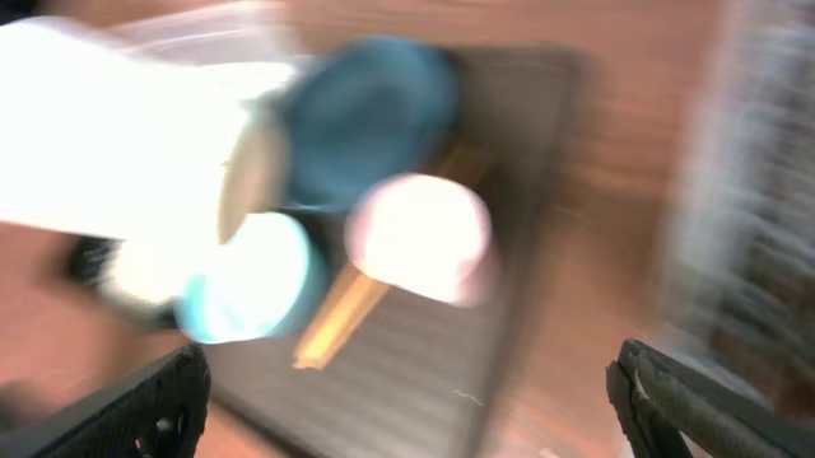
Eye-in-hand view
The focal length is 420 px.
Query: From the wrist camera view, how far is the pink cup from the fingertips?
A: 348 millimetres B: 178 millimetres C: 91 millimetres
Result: B
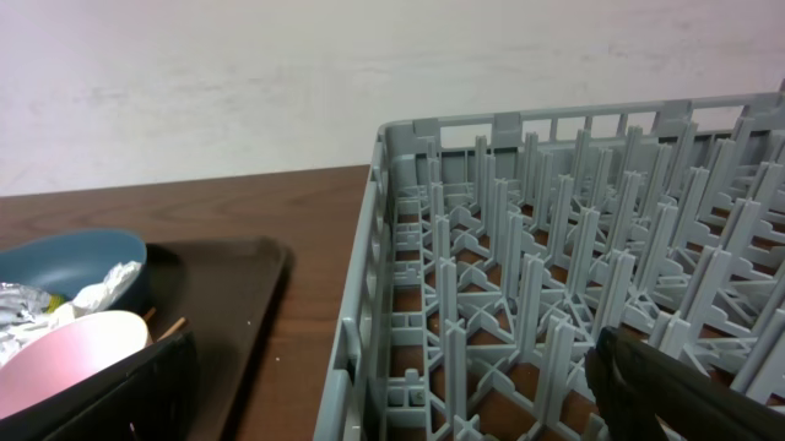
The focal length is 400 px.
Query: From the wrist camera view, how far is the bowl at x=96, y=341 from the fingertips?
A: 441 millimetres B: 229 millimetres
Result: B
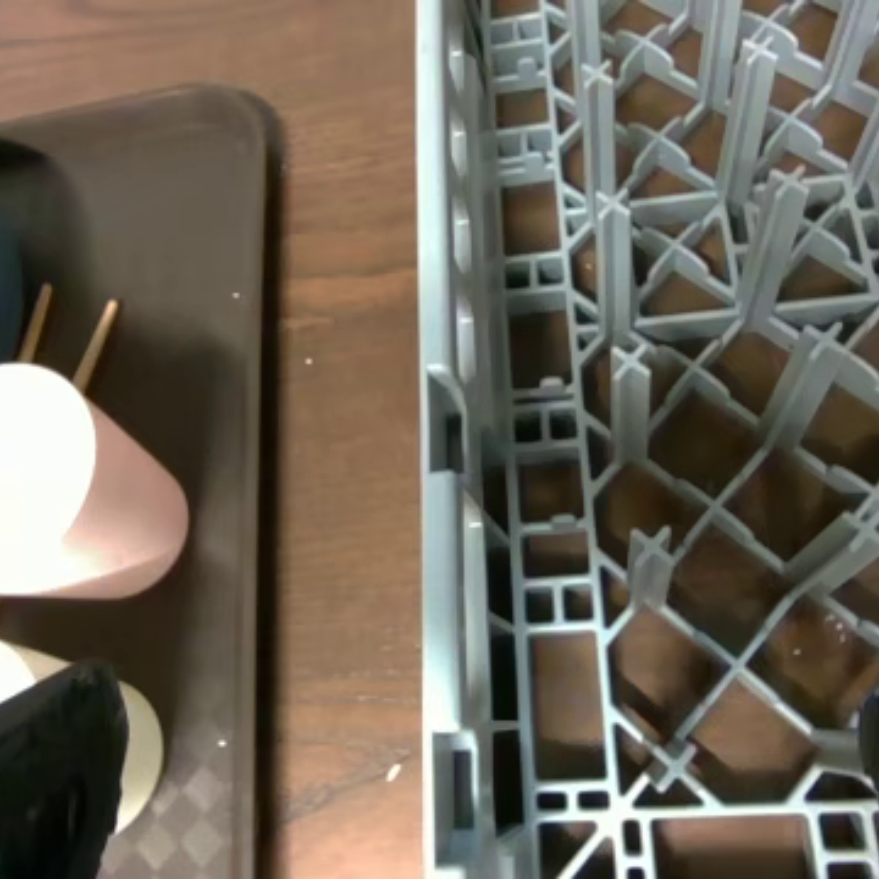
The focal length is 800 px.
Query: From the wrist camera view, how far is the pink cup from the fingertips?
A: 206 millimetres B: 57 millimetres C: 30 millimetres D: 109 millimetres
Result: A
